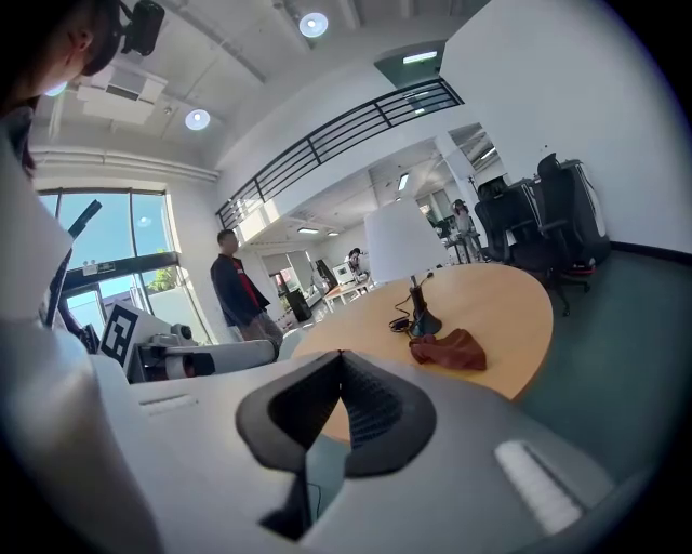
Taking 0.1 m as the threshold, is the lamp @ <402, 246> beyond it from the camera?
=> Yes
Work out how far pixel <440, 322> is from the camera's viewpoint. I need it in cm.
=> Approximately 41.7 cm.
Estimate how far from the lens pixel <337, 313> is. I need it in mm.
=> About 954 mm.
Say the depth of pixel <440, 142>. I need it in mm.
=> Estimated at 2026 mm.
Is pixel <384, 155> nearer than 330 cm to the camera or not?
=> Yes
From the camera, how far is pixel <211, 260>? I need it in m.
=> 3.117 m from the camera.
